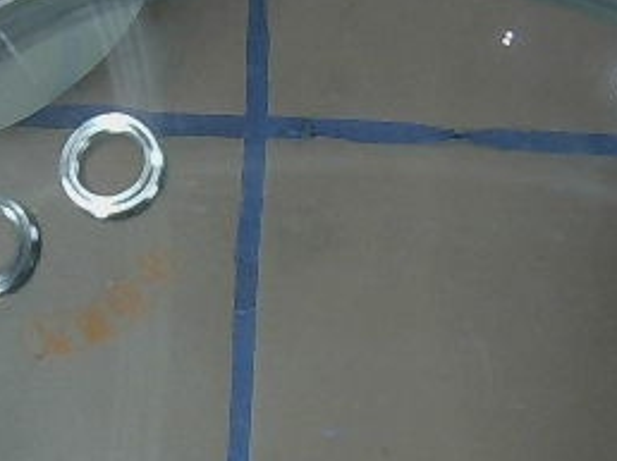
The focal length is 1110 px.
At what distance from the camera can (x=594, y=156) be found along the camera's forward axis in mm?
509

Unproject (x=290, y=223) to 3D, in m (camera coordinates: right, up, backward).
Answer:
(-0.008, 0.003, -0.504)

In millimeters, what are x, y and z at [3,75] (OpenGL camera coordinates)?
(-51, 26, -190)

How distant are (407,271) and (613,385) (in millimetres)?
111

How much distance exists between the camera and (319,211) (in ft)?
1.653

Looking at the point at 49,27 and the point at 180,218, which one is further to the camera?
the point at 180,218

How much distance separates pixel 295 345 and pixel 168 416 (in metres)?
0.067

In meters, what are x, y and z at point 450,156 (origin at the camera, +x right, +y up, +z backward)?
(0.064, 0.033, -0.506)

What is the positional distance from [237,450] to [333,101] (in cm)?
16.5

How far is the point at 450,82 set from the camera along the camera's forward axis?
50.4cm

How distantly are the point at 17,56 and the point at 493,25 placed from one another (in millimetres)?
345

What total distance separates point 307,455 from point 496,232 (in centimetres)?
13.4

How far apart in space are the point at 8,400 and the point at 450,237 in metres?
0.207

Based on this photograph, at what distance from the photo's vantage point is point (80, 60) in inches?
17.63

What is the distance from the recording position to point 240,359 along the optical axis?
19.94 inches

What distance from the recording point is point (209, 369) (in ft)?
1.661

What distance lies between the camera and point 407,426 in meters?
0.513

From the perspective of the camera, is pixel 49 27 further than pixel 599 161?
No

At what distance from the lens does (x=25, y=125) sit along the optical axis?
434mm

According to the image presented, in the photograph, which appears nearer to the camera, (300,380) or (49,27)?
(49,27)

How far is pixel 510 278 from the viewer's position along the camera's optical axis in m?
0.511
